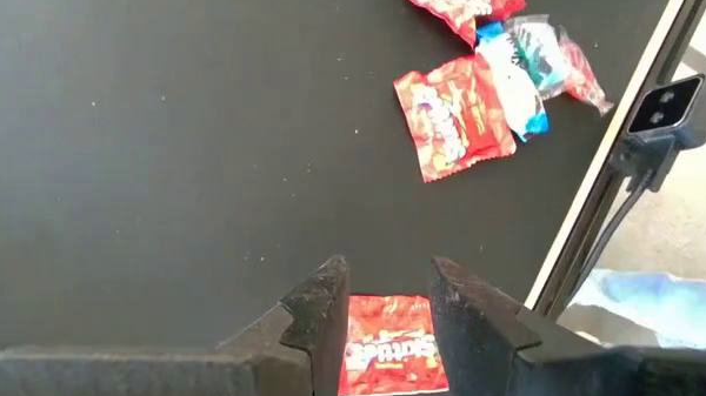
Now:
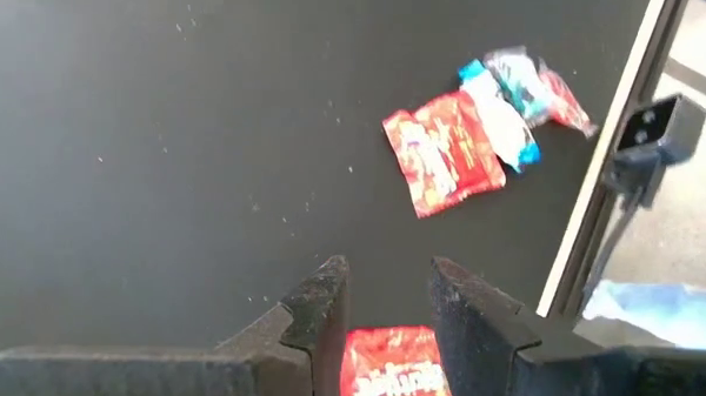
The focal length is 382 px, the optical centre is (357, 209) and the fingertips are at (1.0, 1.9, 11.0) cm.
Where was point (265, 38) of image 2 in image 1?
out of view
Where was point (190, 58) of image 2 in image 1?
out of view
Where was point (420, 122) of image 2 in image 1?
[433, 85]
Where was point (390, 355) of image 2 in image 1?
[384, 322]
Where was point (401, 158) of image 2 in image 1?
[411, 120]
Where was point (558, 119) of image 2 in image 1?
[573, 93]
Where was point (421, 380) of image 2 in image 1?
[413, 347]
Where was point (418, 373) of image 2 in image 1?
[411, 341]
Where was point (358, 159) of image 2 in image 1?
[366, 119]
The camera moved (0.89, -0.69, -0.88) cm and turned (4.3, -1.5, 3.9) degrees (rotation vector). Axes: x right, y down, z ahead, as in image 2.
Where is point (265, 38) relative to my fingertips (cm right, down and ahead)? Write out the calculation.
Match in image 1: out of view, so can't triangulate
Estimated depth ≈ 29.3 cm
Right of the camera ≈ -7.1 cm
Down from the camera ≈ -13.3 cm
Offset = (right, down, depth) - fingertips = (-7.1, -13.3, 29.3) - (1.0, 1.9, 11.0) = (-8.1, -15.2, 18.3) cm
If I closed now, would that point be between the fingertips? no
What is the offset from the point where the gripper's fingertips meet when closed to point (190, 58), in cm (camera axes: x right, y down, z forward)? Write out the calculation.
Match in image 1: out of view, so can't triangulate
Estimated depth ≈ 28.3 cm
Right of the camera ≈ -12.6 cm
Down from the camera ≈ -11.4 cm
Offset = (right, down, depth) - fingertips = (-12.6, -11.4, 28.3) - (1.0, 1.9, 11.0) = (-13.6, -13.3, 17.3) cm
If I closed now, would that point be between the fingertips? no
